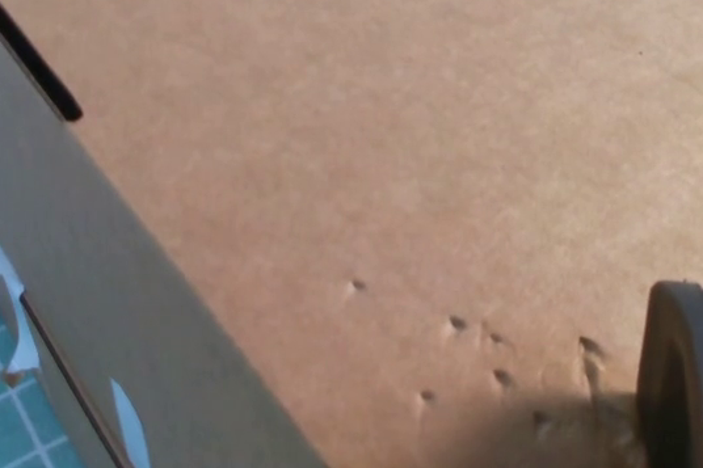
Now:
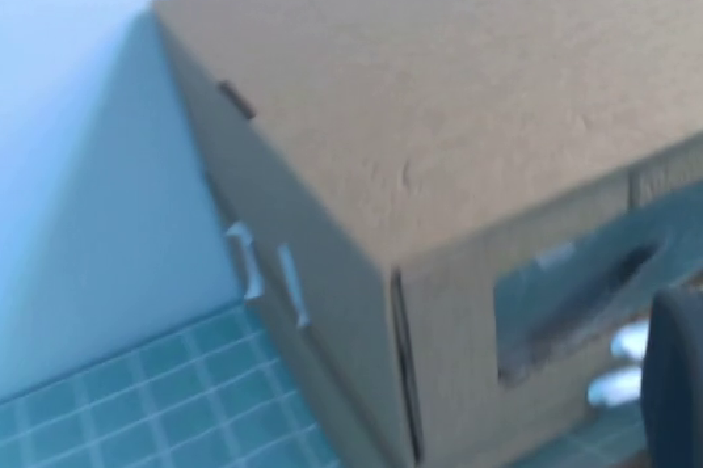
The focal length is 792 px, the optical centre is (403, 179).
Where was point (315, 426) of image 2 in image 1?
out of view
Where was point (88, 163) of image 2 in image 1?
out of view
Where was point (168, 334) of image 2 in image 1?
out of view
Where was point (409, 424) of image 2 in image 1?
out of view
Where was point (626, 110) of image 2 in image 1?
out of view
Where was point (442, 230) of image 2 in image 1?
out of view
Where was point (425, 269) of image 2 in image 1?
out of view
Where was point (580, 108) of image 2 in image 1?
out of view
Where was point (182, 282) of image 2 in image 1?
out of view
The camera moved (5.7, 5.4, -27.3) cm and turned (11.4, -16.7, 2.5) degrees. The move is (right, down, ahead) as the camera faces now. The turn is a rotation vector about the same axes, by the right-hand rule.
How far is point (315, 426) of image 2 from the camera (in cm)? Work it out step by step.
Same point in image 1: out of view, so can't triangulate
Depth by eye: about 59.2 cm
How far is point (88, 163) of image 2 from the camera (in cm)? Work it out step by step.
Same point in image 1: out of view, so can't triangulate
Depth by eye: about 58.3 cm
